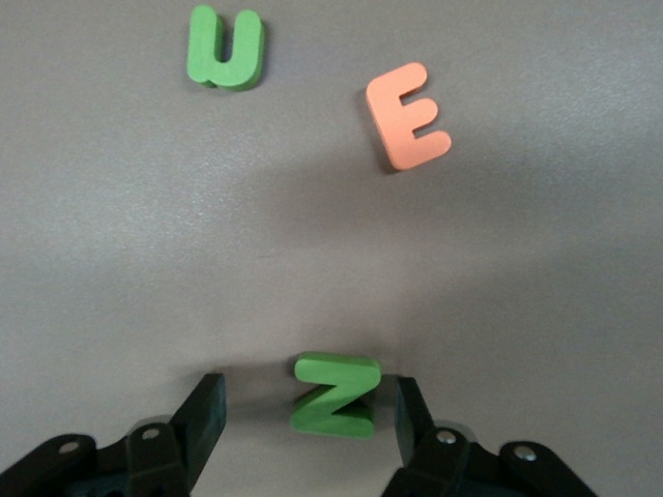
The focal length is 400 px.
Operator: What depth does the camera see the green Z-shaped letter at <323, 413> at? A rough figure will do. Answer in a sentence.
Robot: The green Z-shaped letter at <323, 413> lies at roughly 15 cm from the camera.
